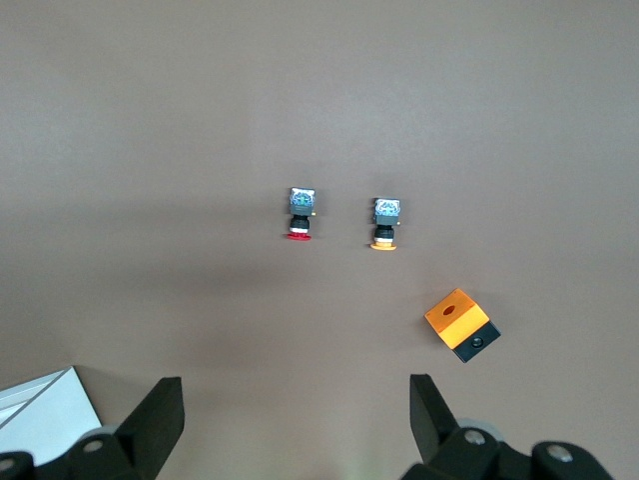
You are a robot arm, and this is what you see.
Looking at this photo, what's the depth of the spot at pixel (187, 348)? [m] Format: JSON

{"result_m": 0.635}

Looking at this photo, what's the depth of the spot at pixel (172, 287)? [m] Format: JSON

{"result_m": 0.614}

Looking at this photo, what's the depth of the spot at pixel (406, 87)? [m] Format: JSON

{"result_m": 0.562}

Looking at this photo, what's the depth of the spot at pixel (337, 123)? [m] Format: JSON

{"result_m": 0.571}

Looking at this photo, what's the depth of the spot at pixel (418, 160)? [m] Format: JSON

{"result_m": 0.585}

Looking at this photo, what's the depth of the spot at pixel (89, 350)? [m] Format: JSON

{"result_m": 0.631}

